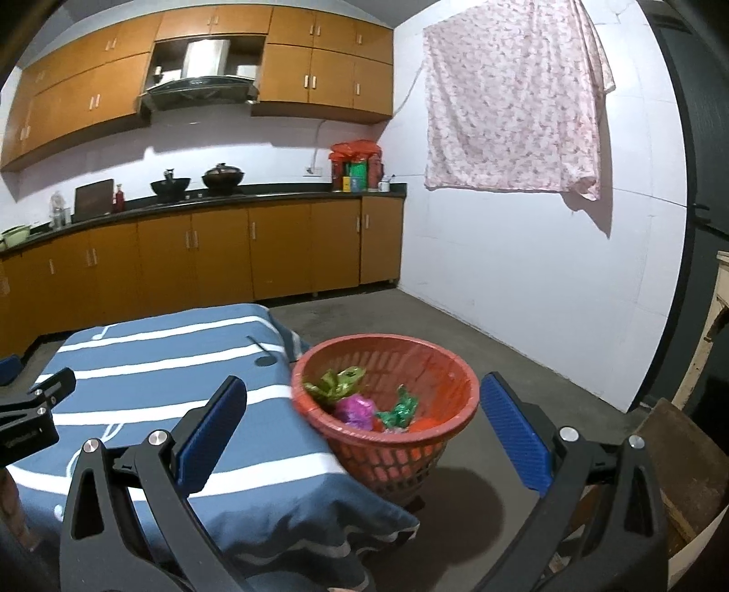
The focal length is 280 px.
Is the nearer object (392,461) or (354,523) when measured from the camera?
(354,523)

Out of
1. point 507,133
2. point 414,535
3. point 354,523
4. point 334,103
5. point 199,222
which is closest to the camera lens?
point 354,523

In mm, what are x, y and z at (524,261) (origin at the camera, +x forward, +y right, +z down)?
(1271, 821, -178)

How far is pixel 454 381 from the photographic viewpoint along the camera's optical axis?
44.7 centimetres

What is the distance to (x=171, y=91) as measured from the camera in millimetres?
1144

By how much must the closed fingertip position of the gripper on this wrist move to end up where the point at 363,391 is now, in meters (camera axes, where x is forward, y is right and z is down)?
(0.411, -0.003, 0.154)

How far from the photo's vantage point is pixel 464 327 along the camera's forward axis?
1.675 metres

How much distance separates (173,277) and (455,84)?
85.37 inches

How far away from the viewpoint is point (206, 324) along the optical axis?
21.03 inches

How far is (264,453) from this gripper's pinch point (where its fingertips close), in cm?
20.5

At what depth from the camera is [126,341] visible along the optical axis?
43.1cm

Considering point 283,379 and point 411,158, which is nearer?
point 283,379

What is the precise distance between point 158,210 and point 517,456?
73.47 inches

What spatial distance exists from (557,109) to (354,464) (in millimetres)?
1529

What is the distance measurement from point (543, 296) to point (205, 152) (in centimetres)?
246.2

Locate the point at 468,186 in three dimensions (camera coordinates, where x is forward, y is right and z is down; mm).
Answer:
(1507, 619, -652)

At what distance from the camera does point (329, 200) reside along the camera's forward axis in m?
1.820

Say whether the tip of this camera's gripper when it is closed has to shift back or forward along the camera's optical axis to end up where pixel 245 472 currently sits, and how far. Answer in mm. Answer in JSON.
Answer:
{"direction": "forward", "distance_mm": 92}

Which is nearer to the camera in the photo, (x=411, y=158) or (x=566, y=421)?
(x=566, y=421)

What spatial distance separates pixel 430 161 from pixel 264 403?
184.0 centimetres

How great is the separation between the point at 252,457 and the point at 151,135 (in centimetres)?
241.4

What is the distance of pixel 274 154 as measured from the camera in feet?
6.581

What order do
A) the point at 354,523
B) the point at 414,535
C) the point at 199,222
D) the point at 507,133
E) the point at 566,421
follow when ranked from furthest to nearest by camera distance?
1. the point at 199,222
2. the point at 507,133
3. the point at 566,421
4. the point at 414,535
5. the point at 354,523

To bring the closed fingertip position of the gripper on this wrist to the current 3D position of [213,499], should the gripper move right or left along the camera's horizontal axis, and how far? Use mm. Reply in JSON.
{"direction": "left", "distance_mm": 142}

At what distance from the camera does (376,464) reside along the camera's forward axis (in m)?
0.320

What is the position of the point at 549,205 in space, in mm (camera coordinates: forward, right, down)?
(1071, 876, -432)

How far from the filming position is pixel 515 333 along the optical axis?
4.534 ft
